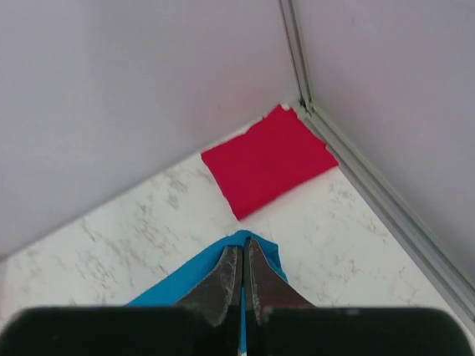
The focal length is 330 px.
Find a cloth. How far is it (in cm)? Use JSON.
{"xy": [264, 162], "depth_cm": 73.9}
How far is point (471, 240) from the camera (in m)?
0.49
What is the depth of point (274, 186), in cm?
69.7
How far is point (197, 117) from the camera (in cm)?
79.4
